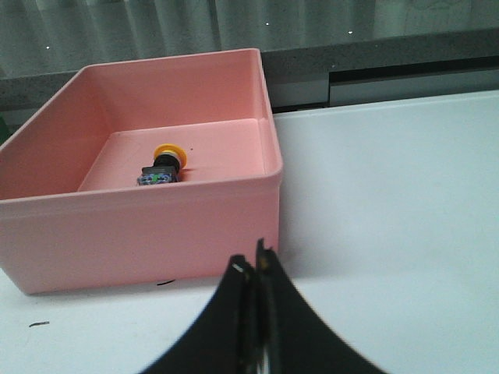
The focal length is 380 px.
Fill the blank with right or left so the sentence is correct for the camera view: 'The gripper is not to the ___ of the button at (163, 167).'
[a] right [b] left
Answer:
b
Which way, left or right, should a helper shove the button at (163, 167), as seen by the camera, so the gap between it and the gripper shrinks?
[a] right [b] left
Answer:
a
